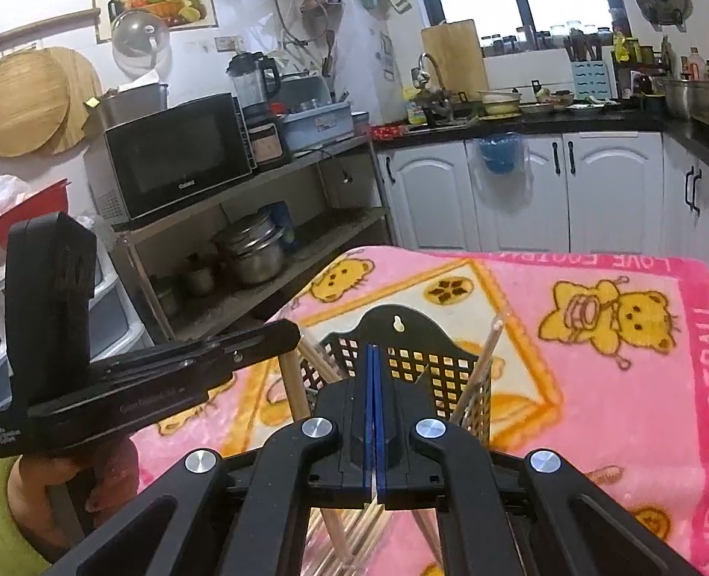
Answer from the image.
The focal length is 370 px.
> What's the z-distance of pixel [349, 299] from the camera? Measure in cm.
Approximately 70.8 centimetres.
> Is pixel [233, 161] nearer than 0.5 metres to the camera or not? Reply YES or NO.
NO.
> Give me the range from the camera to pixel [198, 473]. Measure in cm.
Approximately 6.5 centimetres.
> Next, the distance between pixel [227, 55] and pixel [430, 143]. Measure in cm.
Approximately 100.2 centimetres.
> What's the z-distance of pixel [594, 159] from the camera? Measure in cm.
Approximately 110.7 centimetres.
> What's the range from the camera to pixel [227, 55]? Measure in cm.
Approximately 134.1 centimetres.
